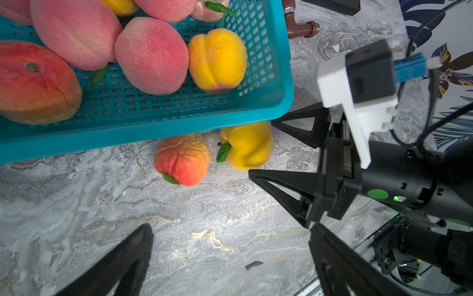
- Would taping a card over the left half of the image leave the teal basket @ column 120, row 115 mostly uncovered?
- no
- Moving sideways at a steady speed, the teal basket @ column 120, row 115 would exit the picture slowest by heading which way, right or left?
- right
